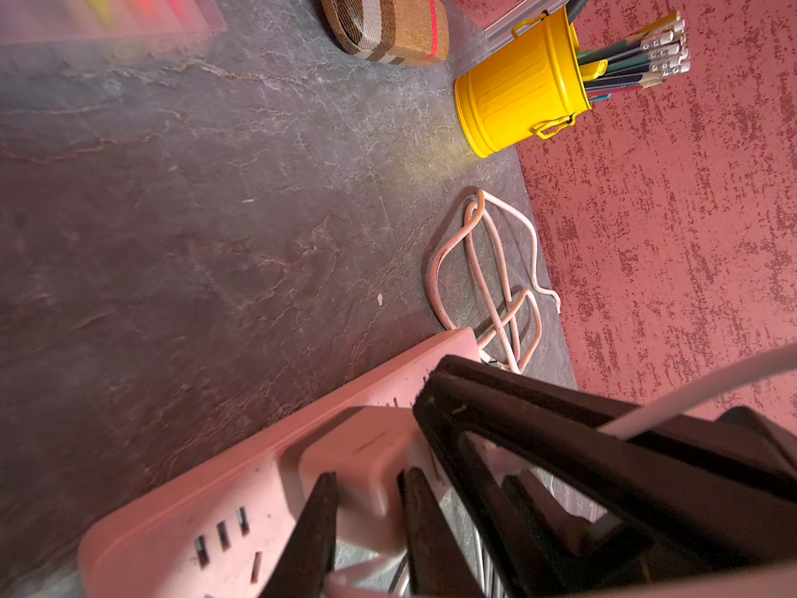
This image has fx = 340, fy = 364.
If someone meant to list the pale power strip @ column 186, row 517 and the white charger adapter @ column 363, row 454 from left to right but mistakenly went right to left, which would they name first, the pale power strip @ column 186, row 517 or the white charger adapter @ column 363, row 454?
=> the white charger adapter
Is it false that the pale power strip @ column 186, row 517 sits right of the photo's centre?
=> yes
